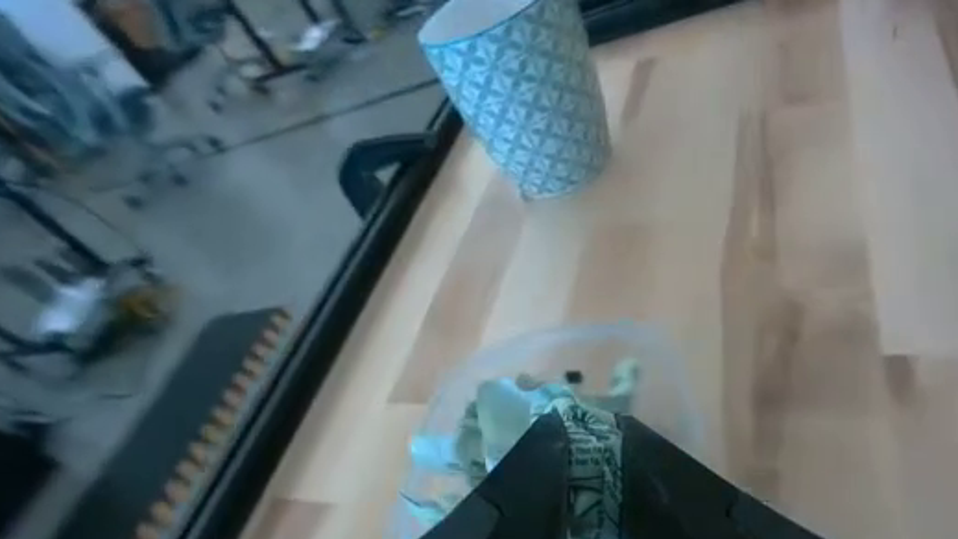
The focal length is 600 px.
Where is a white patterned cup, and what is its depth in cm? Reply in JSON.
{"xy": [506, 52], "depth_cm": 28.7}
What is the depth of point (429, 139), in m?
0.43
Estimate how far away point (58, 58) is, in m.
3.22
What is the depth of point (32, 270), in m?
2.75
